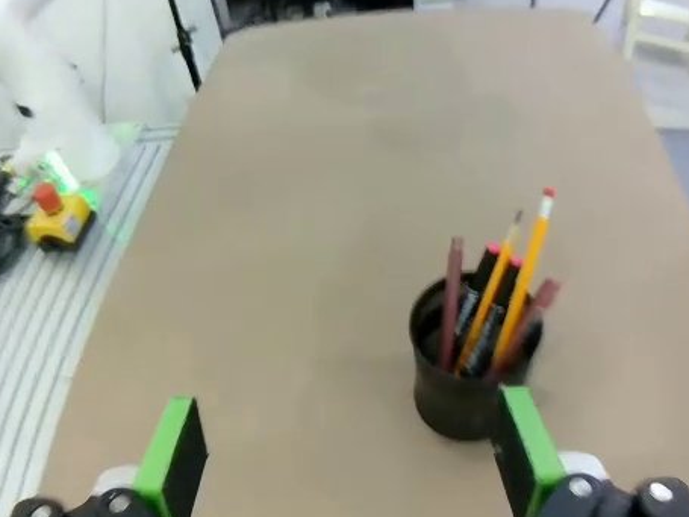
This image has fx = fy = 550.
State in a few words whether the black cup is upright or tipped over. Standing upright
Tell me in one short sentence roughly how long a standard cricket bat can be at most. A standard cricket bat can be at most about 96.5 centimetres long.
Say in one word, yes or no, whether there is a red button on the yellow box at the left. Yes
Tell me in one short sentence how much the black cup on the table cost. I can't tell the cup's price from the photo.
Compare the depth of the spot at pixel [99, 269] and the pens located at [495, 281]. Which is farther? The spot at pixel [99, 269]
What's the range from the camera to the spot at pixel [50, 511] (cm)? 8.8 centimeters
